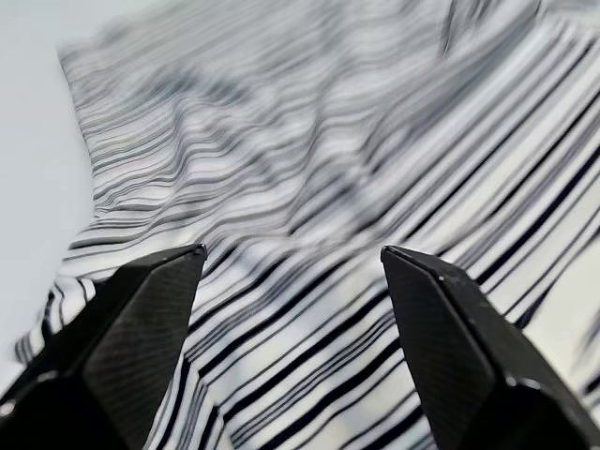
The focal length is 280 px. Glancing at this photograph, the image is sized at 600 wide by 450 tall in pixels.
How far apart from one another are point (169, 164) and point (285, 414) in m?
0.181

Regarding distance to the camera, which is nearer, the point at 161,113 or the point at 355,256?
the point at 355,256

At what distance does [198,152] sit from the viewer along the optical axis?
0.679 feet

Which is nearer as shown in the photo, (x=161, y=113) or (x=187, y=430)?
(x=187, y=430)

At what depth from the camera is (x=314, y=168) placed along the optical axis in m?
0.185

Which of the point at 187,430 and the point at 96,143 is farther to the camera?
the point at 96,143

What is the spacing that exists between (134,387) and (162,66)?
0.285 meters

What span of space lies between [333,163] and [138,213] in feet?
0.443

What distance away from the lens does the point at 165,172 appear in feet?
0.681

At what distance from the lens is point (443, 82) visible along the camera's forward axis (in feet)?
0.630

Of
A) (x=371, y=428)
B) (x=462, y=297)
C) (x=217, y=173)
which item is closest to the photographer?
(x=462, y=297)

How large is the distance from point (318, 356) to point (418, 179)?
0.114 metres

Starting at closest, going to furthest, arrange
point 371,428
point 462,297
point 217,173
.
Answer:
1. point 462,297
2. point 371,428
3. point 217,173

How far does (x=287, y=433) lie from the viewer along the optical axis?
0.418 feet

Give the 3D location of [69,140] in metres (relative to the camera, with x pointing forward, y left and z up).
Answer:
(0.233, 0.191, 0.083)

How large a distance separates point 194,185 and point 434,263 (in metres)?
0.169

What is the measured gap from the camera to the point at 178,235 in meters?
0.180

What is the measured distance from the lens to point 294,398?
0.132 meters

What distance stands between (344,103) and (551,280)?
0.162m

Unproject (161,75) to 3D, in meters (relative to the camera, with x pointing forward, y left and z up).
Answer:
(0.251, 0.124, 0.146)

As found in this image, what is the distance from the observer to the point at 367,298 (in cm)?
14.3

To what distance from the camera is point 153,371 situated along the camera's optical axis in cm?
6.9

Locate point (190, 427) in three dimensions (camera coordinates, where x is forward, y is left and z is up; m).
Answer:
(0.136, 0.053, -0.089)
